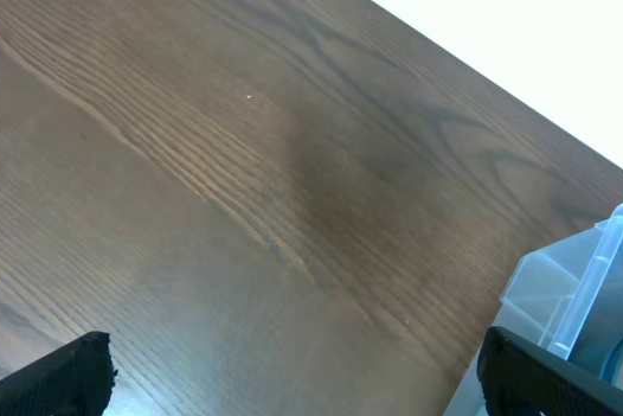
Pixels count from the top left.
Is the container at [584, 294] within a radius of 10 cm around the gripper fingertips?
No.
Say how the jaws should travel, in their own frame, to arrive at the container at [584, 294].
22.5 cm to the right, then 10.9 cm down, then 16.2 cm forward.
